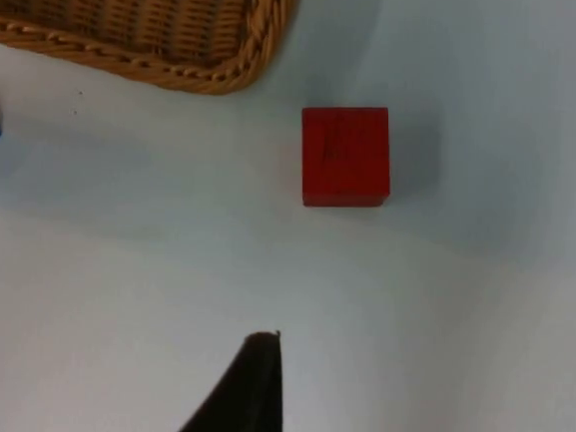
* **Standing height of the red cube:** 4.8 cm
